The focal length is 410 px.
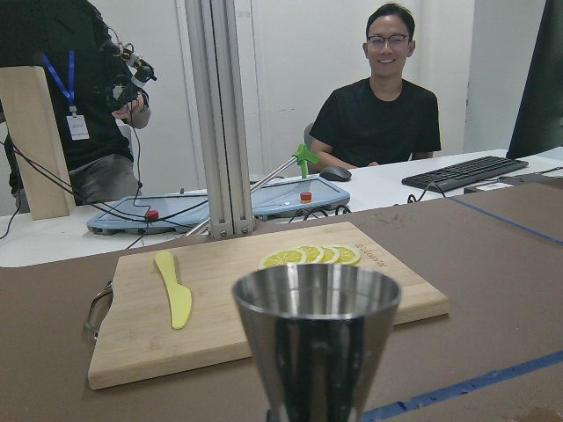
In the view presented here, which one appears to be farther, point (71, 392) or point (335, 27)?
point (335, 27)

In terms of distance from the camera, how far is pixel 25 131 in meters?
1.052

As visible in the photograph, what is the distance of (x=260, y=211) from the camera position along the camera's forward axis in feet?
3.212

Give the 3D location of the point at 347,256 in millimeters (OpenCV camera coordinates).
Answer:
(78, 52, 493)

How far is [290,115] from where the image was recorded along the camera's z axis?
2608 mm

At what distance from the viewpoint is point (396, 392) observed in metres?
0.310

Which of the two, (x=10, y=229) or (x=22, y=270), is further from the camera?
(x=10, y=229)

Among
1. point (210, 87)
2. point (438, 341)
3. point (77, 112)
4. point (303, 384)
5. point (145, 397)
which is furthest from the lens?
point (77, 112)

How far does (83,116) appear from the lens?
1414 mm

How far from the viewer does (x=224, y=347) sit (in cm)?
35.0

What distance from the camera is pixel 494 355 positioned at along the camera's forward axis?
0.342m

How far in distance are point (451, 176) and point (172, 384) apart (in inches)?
42.34

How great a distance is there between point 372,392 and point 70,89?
4.764 ft

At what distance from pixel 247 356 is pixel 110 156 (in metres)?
1.284

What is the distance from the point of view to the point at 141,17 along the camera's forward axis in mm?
2193

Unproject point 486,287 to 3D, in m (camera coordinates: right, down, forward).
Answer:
(0.224, 0.081, 0.447)

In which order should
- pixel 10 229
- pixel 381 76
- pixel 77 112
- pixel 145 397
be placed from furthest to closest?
pixel 381 76
pixel 77 112
pixel 10 229
pixel 145 397

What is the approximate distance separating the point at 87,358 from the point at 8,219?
3.184ft

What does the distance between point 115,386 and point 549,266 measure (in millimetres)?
482

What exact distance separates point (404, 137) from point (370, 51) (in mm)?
362

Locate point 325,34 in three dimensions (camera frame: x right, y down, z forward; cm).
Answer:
(26.5, -110.1, 252.0)

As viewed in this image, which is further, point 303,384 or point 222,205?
point 222,205

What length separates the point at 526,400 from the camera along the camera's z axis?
295 millimetres
